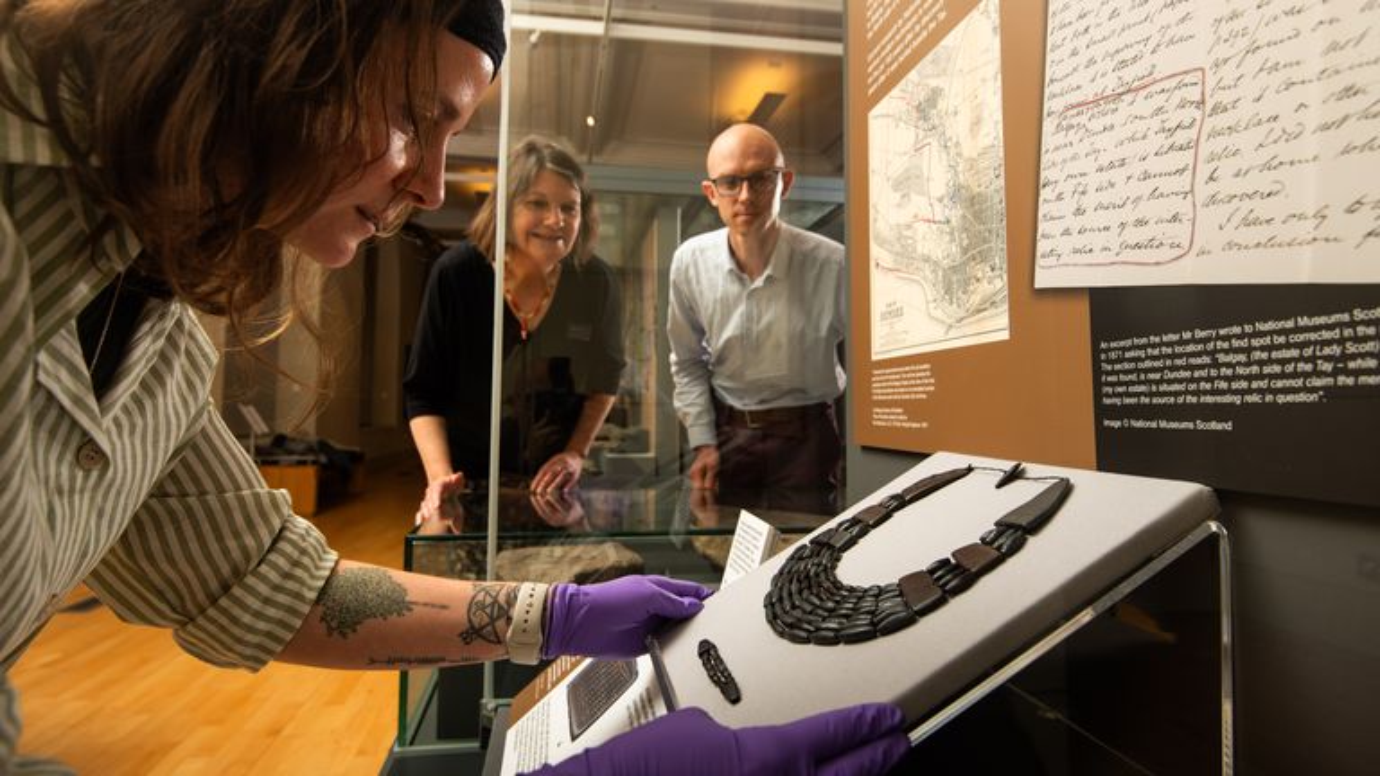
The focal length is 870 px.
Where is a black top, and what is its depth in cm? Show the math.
Position in the image: (527, 365)
Opposite edges: (406, 408), (620, 311)
Size in the image = √((620 - 406)² + (408 - 311)²) = 235 px
Real size ≈ 51.7 cm
Distance = focal length · real size / size in the image = 870 · 51.7 / 235 = 191.4 cm
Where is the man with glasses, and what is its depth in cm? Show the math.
Position in the image: (757, 333)
Opposite edges: (743, 124), (768, 487)
Size in the image = √((768 - 743)² + (487 - 124)²) = 364 px
Real size ≈ 73.9 cm
Distance = focal length · real size / size in the image = 870 · 73.9 / 364 = 176.6 cm
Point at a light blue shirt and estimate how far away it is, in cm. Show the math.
Position in the image: (755, 327)
Opposite edges: (676, 406), (840, 245)
Size in the image = √((840 - 676)² + (406 - 245)²) = 230 px
Real size ≈ 46.4 cm
Distance = focal length · real size / size in the image = 870 · 46.4 / 230 = 175.5 cm
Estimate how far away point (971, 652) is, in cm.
68.1
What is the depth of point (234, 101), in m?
0.73
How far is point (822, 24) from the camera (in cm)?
177.9
